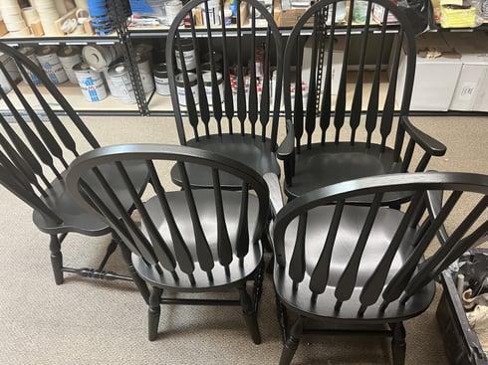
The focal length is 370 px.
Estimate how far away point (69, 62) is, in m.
2.611
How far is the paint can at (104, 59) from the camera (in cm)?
243.9
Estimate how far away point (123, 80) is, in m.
2.490
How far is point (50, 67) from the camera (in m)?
2.629
